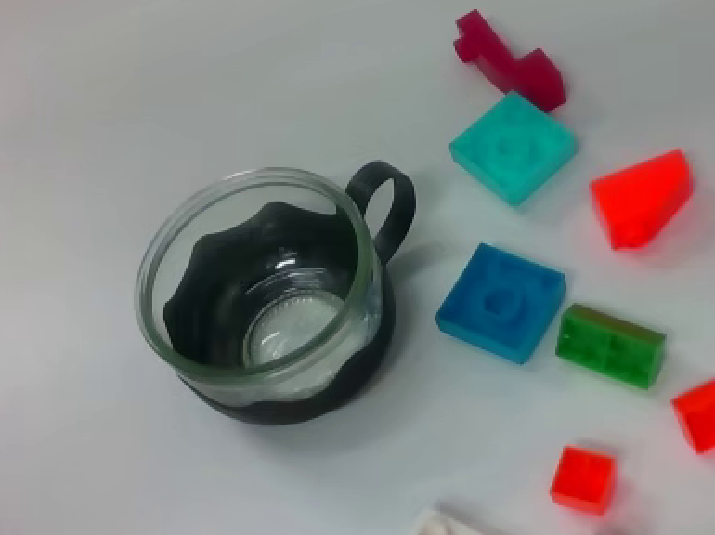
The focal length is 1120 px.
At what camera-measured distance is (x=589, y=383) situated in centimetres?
34.4

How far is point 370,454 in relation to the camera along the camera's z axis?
1.160 feet

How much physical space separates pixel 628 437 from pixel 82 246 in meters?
0.218

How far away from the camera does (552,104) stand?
1.323 feet

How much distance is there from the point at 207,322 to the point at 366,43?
0.462 ft

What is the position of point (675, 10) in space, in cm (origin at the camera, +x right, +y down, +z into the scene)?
(11.7, -9.5, 41.3)

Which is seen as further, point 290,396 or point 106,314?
point 106,314

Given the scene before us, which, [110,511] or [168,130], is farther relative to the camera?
[168,130]

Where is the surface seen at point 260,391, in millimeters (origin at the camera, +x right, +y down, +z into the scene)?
(-28, 36, 331)

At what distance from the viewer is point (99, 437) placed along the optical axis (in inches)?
15.19

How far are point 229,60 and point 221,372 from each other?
0.177 metres

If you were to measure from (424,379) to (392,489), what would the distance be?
0.125 ft

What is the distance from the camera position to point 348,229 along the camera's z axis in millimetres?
353

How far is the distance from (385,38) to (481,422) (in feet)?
0.563

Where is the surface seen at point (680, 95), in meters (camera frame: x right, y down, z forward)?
(0.114, -0.061, 0.392)

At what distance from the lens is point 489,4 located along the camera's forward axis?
441mm

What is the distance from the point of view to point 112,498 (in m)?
0.372

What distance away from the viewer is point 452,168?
0.404 meters

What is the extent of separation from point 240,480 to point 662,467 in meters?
0.133

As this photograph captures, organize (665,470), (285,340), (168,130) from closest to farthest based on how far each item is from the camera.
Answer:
(665,470)
(285,340)
(168,130)

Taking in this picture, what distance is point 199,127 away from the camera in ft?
1.473

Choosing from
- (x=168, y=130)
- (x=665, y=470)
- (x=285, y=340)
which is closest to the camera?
(x=665, y=470)

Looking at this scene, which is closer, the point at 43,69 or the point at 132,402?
the point at 132,402
